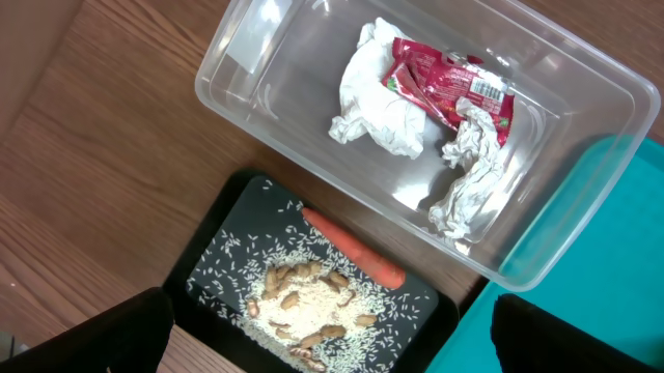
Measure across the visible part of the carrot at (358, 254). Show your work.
Physical size: about 12.2 cm
Edges: (304, 218), (402, 284)
Size in the image = sqrt((402 - 304)^2 + (284 - 218)^2) = 118 px
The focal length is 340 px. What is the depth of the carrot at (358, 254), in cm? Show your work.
Depth = focal length * physical size / size in the image = 340 * 12.2 / 118 = 35.2 cm
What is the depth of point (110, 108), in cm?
37.9
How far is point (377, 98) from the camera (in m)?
0.32
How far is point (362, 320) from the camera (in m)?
0.37
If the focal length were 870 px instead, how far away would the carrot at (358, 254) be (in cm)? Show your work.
Depth = focal length * physical size / size in the image = 870 * 12.2 / 118 = 89.9 cm
